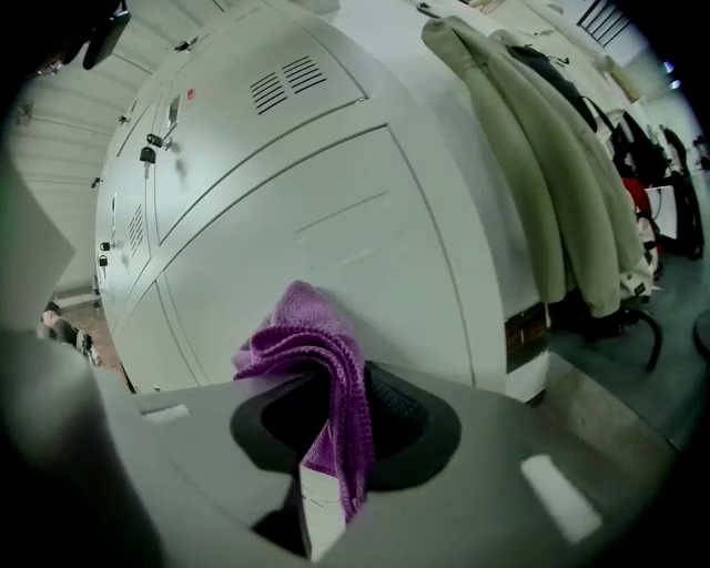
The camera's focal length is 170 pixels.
Verify: pixel 432,325 has smaller depth from the camera than pixel 495,246. Answer yes or no. Yes
Pixel 449,285: less than 70 millimetres from camera? Answer yes or no. No
Tell me the distance from the camera to pixel 394,350. ~116 millimetres
Tell me how far into the scene pixel 470,266 sits, measured from the camera. ~101 millimetres
What's the range from the camera to pixel 358,273? ~111 millimetres
